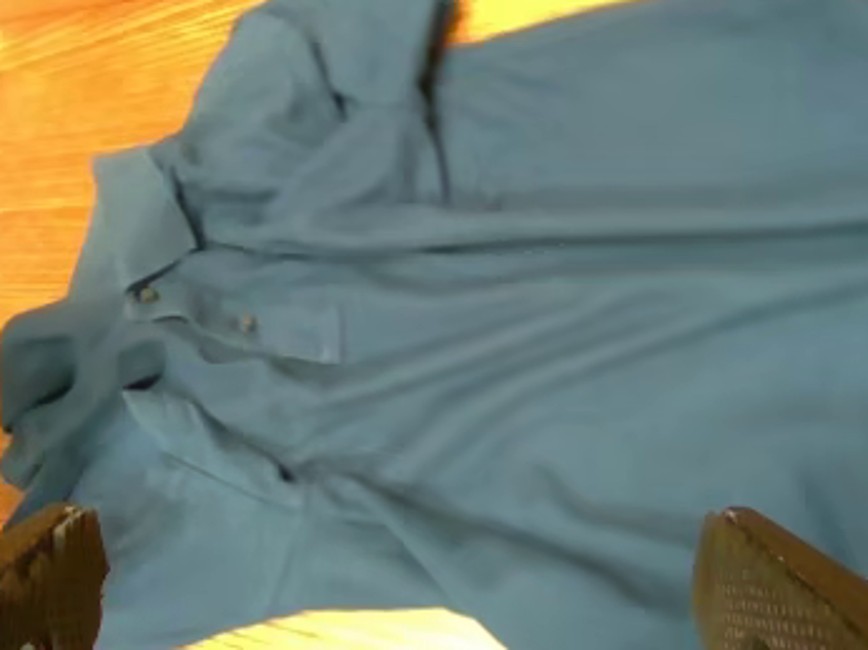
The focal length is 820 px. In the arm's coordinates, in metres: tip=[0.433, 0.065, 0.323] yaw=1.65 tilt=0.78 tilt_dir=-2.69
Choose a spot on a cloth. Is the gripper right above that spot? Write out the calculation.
Cloth: pixel (741, 242)
Spot straight below the gripper: (630, 502)
Error right in the picture ≈ 0.063 m
Error up in the picture ≈ 0.126 m
Picture right, in the arm's axes = (cos(yaw), sin(yaw)) = (cos(1.65), sin(1.65)) = (-0.079, 0.997)
Picture up, in the arm's axes = (-sin(yaw), cos(yaw)) = (-0.997, -0.079)
Move = error right · picture right + error up · picture up = 0.063 · (-0.079, 0.997) + 0.126 · (-0.997, -0.079) = (-0.131, 0.053) m
Target = tip + move = (0.433, 0.065) + (-0.131, 0.053) = (0.302, 0.118) m
Distance to move = √((-0.131)² + 0.053²) = 0.141 m
Lined up (within 0.02 m)? 0.141 ≥ 0.02, so no
